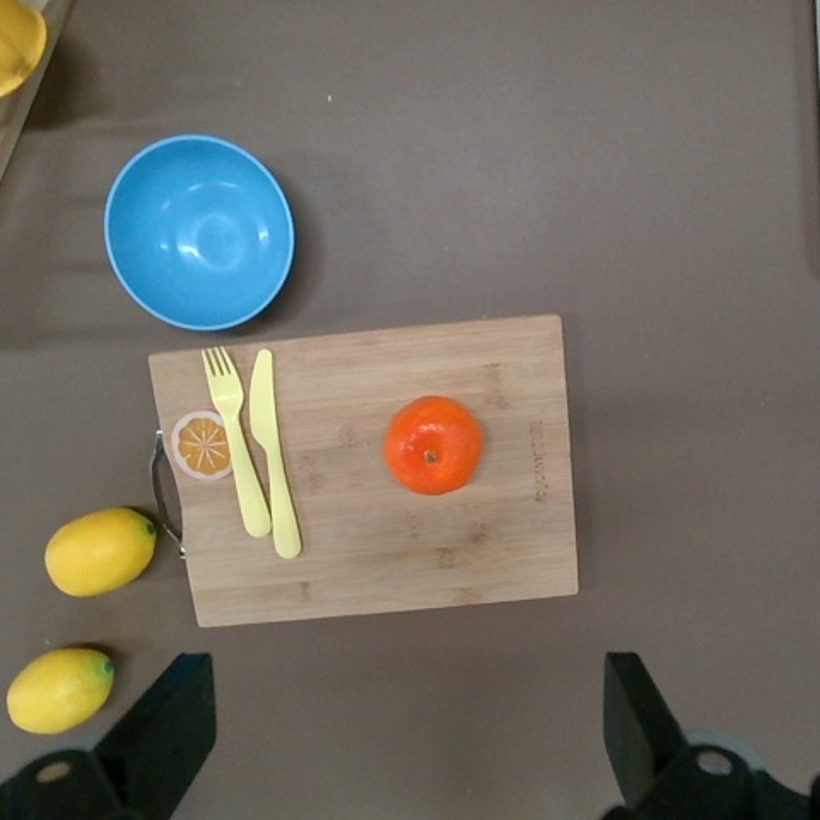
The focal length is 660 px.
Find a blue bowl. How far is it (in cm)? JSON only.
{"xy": [199, 217], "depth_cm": 50.7}
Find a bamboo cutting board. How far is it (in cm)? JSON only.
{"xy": [388, 547], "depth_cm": 55.4}
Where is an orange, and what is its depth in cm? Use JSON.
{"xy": [434, 443], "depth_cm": 48.0}
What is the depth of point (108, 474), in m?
0.555
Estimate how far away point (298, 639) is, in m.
0.583
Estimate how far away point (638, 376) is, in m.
0.543
